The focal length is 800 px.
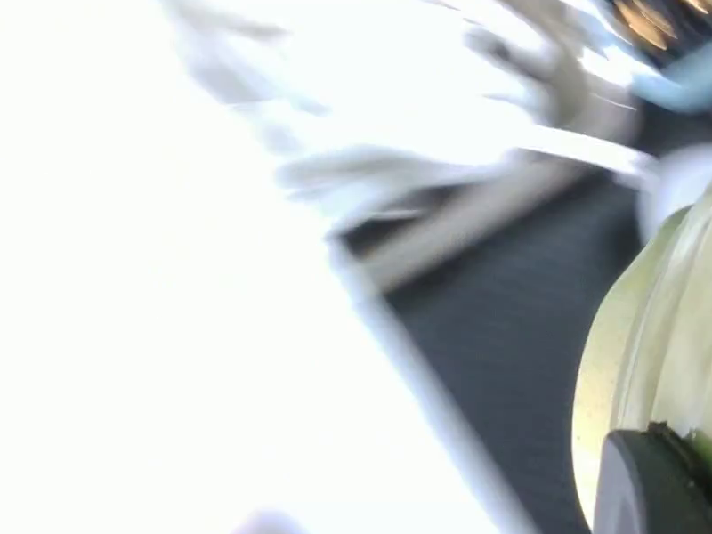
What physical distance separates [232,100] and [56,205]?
0.099m

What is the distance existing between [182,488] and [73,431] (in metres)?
0.053

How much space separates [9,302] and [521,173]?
0.234 m

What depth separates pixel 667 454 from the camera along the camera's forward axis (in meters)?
0.104

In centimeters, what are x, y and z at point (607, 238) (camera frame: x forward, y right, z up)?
(46.7, 14.7, 1.6)

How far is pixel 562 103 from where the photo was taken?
41.3cm

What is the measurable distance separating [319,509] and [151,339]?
109 mm

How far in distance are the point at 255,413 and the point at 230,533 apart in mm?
55

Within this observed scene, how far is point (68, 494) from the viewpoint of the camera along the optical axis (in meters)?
0.339

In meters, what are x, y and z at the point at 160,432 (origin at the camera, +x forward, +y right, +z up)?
(0.360, -0.087, -0.074)

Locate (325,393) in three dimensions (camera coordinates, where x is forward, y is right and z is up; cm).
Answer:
(36.5, -1.4, -5.8)

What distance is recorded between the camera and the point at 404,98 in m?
0.352

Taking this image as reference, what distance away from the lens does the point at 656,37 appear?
1.723 ft

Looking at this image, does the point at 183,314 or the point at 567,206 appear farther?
the point at 567,206

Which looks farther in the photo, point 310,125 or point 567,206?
point 567,206

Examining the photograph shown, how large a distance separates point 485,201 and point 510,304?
8.2 centimetres

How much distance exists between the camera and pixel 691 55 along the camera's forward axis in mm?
529

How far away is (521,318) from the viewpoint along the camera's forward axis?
16.68 inches

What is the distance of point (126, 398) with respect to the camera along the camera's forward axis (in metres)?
0.359

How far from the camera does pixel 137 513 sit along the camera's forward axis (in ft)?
1.134
